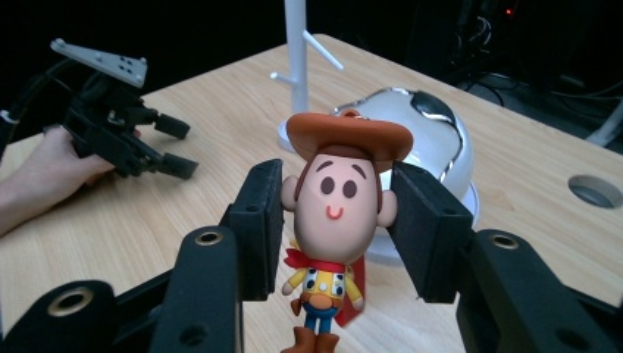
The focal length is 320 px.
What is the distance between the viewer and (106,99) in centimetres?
30.6

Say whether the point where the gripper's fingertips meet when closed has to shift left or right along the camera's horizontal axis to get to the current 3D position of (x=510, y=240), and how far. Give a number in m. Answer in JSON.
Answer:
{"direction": "right", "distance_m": 0.034}

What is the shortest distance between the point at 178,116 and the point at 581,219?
0.507 meters

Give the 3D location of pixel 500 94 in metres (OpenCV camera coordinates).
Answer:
(0.984, -0.422, 1.649)

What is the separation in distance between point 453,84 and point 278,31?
1.002 metres

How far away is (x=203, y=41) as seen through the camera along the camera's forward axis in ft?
2.994

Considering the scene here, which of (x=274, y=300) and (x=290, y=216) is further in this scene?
(x=290, y=216)

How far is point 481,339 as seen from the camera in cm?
6.5

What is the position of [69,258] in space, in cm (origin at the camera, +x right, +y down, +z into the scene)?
(-23.2, 7.9, 30.5)

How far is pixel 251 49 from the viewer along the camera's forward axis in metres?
1.056

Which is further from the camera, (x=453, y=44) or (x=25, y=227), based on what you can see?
(x=453, y=44)

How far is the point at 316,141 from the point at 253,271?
0.043m

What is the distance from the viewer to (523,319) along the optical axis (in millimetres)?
48

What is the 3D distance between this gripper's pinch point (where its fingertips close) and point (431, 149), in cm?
14.5

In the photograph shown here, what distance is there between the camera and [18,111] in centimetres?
30.5

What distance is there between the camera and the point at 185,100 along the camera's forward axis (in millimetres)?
505

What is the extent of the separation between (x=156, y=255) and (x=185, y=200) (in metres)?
0.069

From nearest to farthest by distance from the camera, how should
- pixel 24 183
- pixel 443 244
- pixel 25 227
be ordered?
pixel 443 244, pixel 24 183, pixel 25 227

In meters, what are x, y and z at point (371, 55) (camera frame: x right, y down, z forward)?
(0.112, -0.226, 0.595)

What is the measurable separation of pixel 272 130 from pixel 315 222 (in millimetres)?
361

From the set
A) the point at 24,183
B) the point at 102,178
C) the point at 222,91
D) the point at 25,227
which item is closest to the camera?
the point at 24,183

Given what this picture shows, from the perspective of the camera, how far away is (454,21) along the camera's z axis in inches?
52.22

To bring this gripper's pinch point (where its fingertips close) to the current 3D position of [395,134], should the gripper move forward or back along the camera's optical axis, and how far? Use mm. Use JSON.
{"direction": "back", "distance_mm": 20}

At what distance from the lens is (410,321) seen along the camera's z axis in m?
0.249

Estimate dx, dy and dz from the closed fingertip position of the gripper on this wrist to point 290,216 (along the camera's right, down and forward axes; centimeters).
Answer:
(-3.0, 3.5, 21.7)

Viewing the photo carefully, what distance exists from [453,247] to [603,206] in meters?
0.374

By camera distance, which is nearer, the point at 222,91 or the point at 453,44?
the point at 222,91
